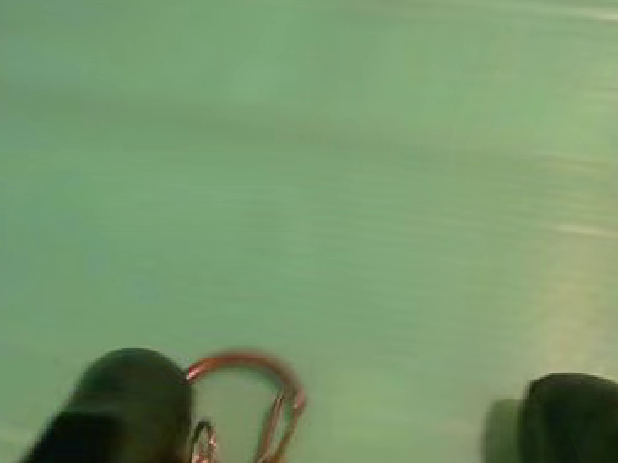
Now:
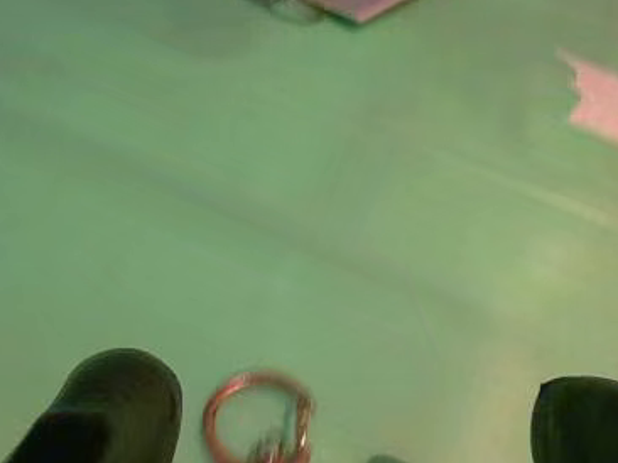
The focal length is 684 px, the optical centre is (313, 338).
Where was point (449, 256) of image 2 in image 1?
[477, 112]
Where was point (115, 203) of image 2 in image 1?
[61, 150]
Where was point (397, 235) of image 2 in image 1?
[406, 104]
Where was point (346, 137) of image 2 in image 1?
[322, 9]
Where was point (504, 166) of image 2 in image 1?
out of view
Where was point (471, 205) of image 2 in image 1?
[492, 47]
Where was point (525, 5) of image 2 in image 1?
out of view
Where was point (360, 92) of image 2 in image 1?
out of view
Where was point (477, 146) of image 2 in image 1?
out of view
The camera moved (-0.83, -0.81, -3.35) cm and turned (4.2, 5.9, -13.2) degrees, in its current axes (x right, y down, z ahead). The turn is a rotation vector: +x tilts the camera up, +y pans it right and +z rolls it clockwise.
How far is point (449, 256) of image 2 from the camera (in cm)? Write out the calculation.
Same point in image 1: (477, 112)
Lens distortion: small
Corrected for the turn = (477, 112) rotated by (-4.2, -5.9, 13.2) degrees = (442, 204)
Shift in y = 204 − 256 = -52 px
Pixels from centre = 204 − 338 = -134 px
Depth = (focal length × move down − pixels from centre × move ahead) ÷ shift = (684 × (-0.81) − (-134) × (-3.35)) ÷ (-52) = (-554.04 − 448.9) ÷ (-52) = -1002.94 ÷ (-52) = 19.3 cm
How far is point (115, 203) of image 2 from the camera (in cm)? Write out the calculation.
Same point in image 1: (61, 150)
Lens distortion: small
Corrected for the turn = (61, 150) rotated by (-4.2, -5.9, 13.2) degrees = (30, 135)
Shift in x = 30 − 115 = -85 px
Pixels from centre = 30 − 313 = -283 px
Depth = (focal length × move right − pixels from centre × move ahead) ÷ shift = (684 × (-0.83) − (-283) × (-3.35)) ÷ (-85) = (-567.72 − 948.05) ÷ (-85) = -1515.77 ÷ (-85) = 17.8 cm
